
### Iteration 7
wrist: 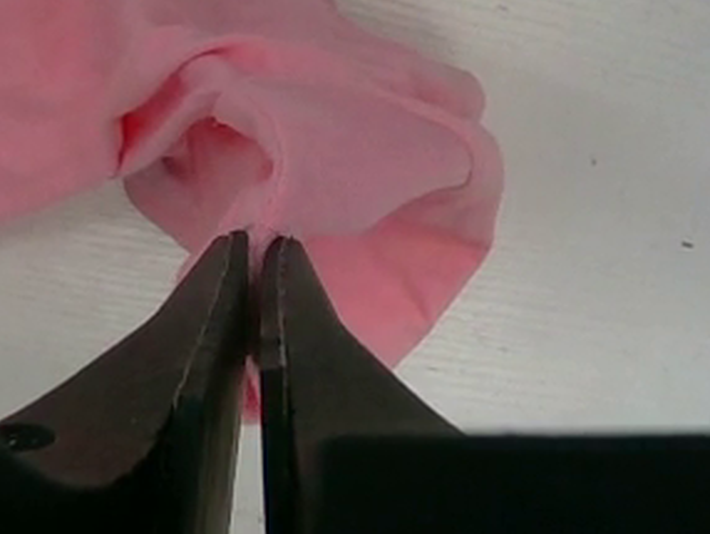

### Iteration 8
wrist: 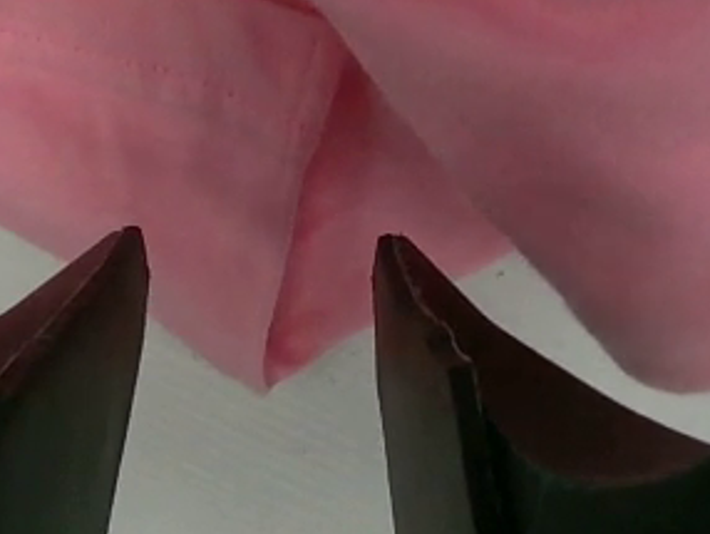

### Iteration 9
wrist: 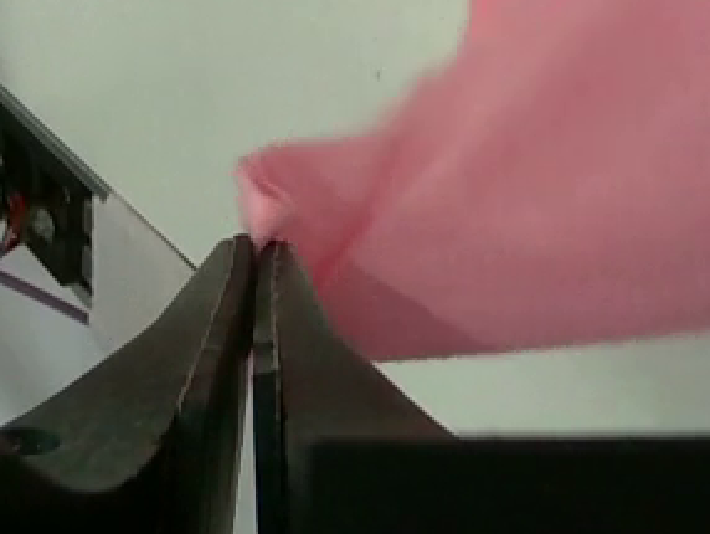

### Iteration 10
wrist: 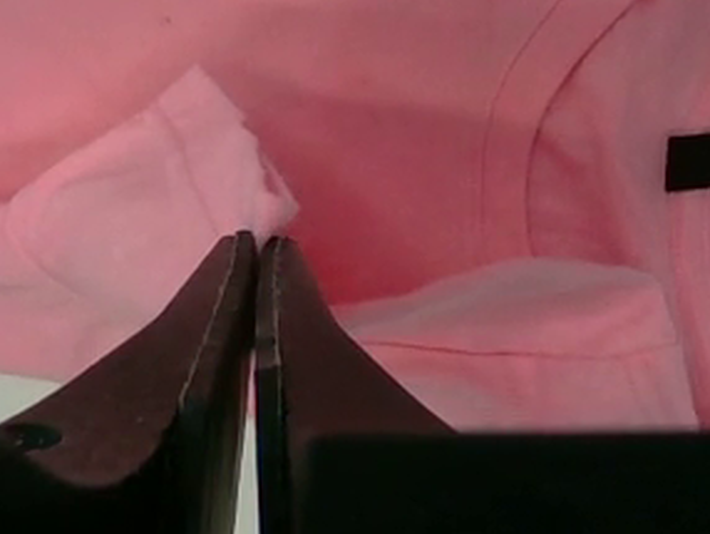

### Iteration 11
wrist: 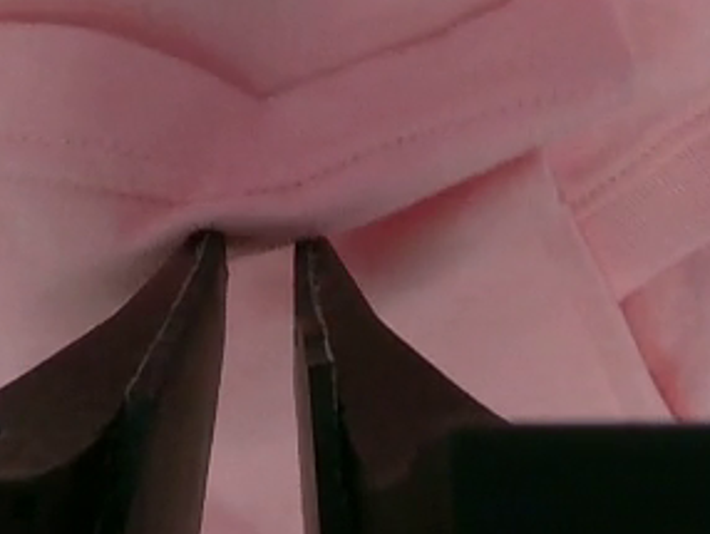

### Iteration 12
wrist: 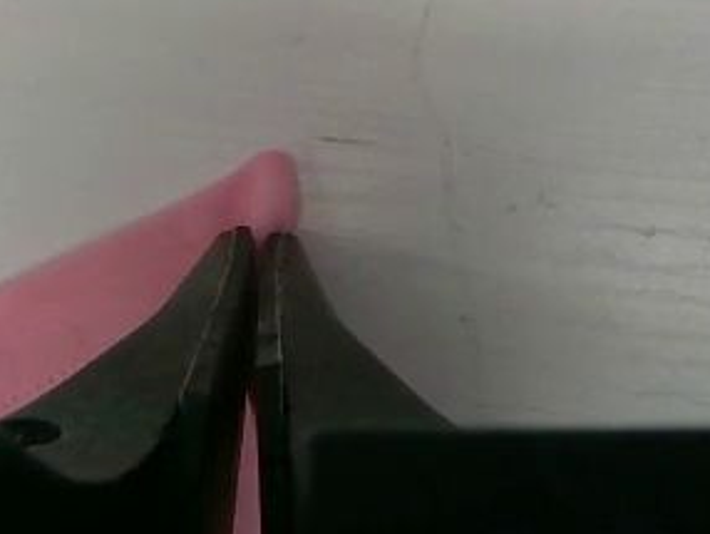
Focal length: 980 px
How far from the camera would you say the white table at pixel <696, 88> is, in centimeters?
14.5 centimeters
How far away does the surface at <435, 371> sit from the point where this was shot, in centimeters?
15.1 centimeters
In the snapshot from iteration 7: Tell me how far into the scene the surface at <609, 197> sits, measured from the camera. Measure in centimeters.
38.0 centimeters
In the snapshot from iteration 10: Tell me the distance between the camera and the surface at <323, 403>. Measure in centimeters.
8.7 centimeters
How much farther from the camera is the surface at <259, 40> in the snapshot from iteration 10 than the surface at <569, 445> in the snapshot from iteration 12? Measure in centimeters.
29.5 centimeters
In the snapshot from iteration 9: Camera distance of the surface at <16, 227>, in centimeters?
59.2 centimeters
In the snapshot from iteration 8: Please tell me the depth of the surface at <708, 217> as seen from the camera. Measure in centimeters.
10.7 centimeters
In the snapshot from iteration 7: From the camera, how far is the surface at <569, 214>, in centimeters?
38.1 centimeters
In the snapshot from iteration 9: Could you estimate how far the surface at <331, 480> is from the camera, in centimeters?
3.5 centimeters
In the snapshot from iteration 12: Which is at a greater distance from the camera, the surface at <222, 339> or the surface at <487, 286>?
The surface at <487, 286>
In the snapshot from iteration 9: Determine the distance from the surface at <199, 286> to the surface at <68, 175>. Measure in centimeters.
43.2 centimeters
